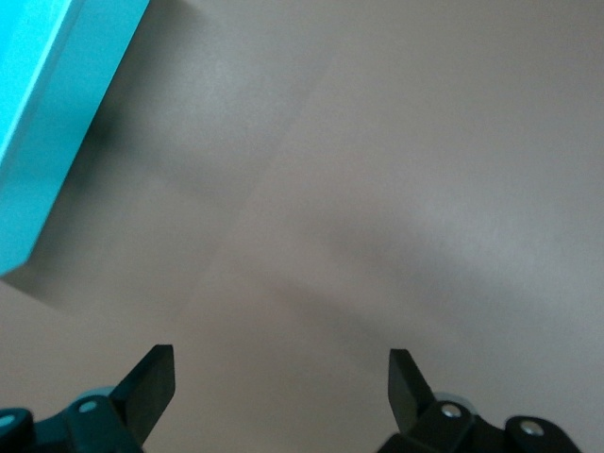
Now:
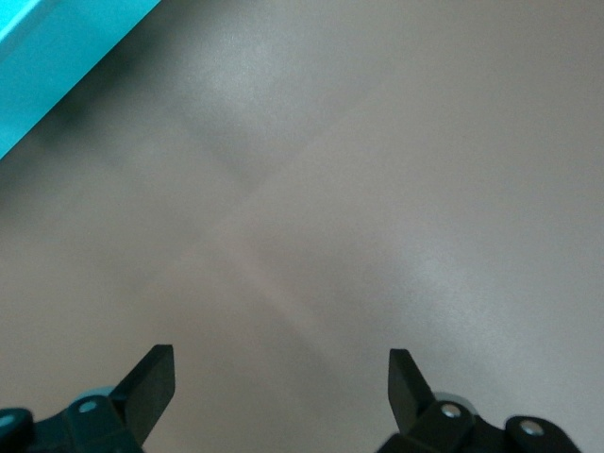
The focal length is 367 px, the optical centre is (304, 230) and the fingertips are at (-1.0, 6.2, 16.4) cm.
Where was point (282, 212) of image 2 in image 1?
[283, 201]
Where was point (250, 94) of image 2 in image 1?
[223, 109]
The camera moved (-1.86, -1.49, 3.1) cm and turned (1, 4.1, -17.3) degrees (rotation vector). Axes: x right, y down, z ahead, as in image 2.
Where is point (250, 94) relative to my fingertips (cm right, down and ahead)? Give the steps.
Match in image 1: (223, 109)
Lens distortion: small, but the parallax is too slight for a reliable depth
Estimated depth ~ 30.8 cm
Right of the camera = (x - centre x) * depth / focal length = (250 - 304) * 30.8 / 367 = -4.5 cm
Down from the camera = (y - centre y) * depth / focal length = (94 - 230) * 30.8 / 367 = -11.4 cm
From the fingertips = (right, down, depth) - fingertips = (-4.5, -11.4, 30.8) - (-1.0, 6.2, 16.4) = (-3.5, -17.6, 14.4) cm
Is that point where the fingertips would close? no
